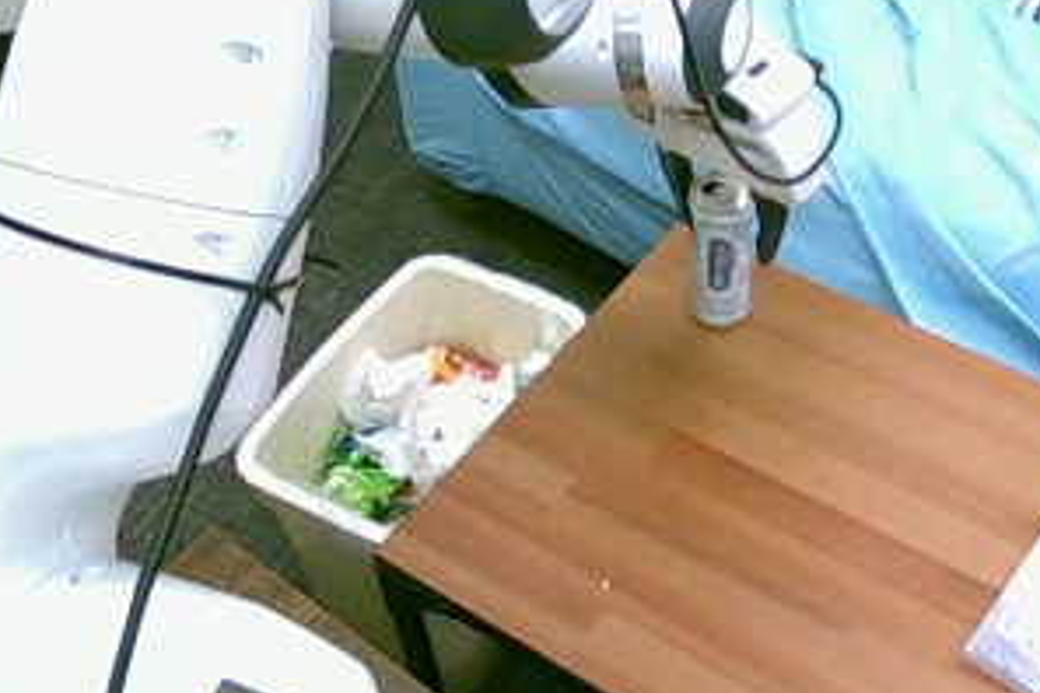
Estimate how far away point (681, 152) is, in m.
1.150
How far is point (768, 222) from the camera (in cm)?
111.2
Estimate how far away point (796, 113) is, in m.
1.021
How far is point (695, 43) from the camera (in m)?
0.889
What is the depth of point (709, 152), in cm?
109.8
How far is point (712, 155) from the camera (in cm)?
109.7
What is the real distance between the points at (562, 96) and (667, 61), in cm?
8.2
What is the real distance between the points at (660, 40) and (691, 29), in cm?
2.1
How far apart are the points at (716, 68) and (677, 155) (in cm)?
24.9
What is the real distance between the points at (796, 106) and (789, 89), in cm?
2.3
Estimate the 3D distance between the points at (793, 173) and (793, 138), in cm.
2.7
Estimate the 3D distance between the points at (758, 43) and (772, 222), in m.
0.154
